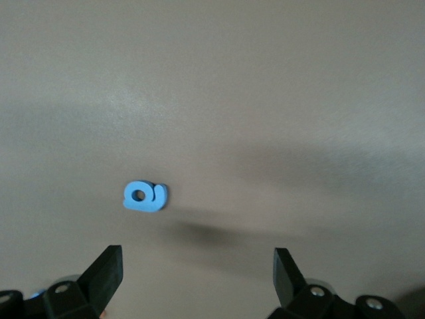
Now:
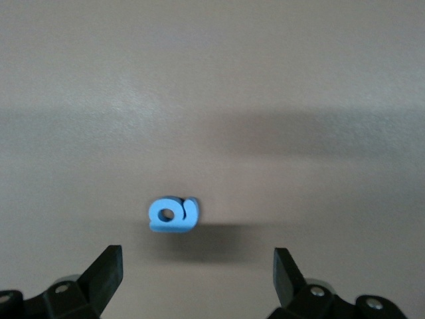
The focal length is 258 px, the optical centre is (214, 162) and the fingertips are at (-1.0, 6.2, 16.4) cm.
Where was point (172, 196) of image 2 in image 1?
[146, 180]
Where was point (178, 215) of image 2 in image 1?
[148, 197]
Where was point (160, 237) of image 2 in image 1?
[131, 214]
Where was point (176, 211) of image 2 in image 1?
[147, 193]
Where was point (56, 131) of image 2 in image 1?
[57, 114]
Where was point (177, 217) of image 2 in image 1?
[147, 198]
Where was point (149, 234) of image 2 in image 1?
[122, 211]
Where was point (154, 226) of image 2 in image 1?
[127, 204]
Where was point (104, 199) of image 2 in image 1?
[88, 176]
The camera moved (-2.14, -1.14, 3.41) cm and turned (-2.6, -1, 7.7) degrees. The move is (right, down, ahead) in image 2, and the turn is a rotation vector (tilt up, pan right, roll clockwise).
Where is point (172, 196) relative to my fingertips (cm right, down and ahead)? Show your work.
Same point in image 1: (146, 180)
Lens distortion: small
Corrected for the turn = (146, 180) rotated by (2.6, 1, -7.7) degrees = (153, 177)
Disparity in x = 153 - 172 = -19 px
Pixels from centre = 153 - 214 = -61 px
Depth = (focal length * move right - pixels from centre * move ahead) / disparity = (258 * (-2.14) - (-61) * 3.41) / (-19) = (-552.12 - (-208.01)) / (-19) = -344.11 / (-19) = 18.1 cm
Right of the camera = (x - centre x) * depth / focal length = (172 - 214) * 18.1 / 258 = -2.9 cm
Down from the camera = (y - centre y) * depth / focal length = (196 - 162) * 18.1 / 258 = 2.4 cm
Offset = (right, down, depth) - fingertips = (-2.9, 2.4, 18.1) - (-1.0, 6.2, 16.4) = (-1.9, -3.8, 1.7) cm
If I closed now, would that point be between the fingertips? no
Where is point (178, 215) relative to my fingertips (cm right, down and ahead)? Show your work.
Same point in image 1: (148, 197)
Lens distortion: small
Corrected for the turn = (148, 197) rotated by (2.6, 1, -7.7) degrees = (158, 193)
Disparity in y = 193 - 215 = -22 px
Pixels from centre = 193 - 162 = 31 px
Depth = (focal length * move down - pixels from centre * move ahead) / disparity = (258 * (-1.14) - 31 * 3.41) / (-22) = (-294.12 - 105.71) / (-22) = -399.83 / (-22) = 18.2 cm
Right of the camera = (x - centre x) * depth / focal length = (178 - 214) * 18.2 / 258 = -2.5 cm
Down from the camera = (y - centre y) * depth / focal length = (215 - 162) * 18.2 / 258 = 3.7 cm
Offset = (right, down, depth) - fingertips = (-2.5, 3.7, 18.2) - (-1.0, 6.2, 16.4) = (-1.5, -2.5, 1.8) cm
If I closed now, would that point be between the fingertips? no
